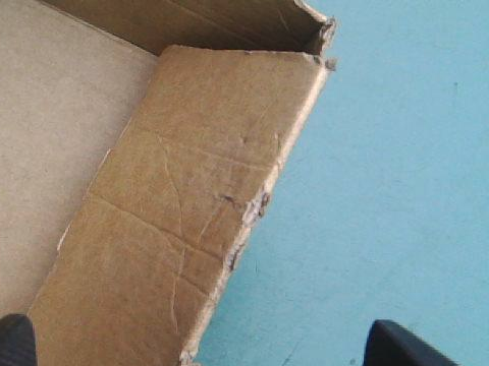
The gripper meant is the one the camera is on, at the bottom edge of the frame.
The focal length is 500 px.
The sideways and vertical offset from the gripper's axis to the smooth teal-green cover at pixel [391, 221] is 0.11 metres right and 0.03 metres down.
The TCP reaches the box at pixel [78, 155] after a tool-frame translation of 0.07 metres left, 0.01 metres up and 0.18 metres forward.
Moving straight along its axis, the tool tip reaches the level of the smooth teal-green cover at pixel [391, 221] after 0.18 metres.
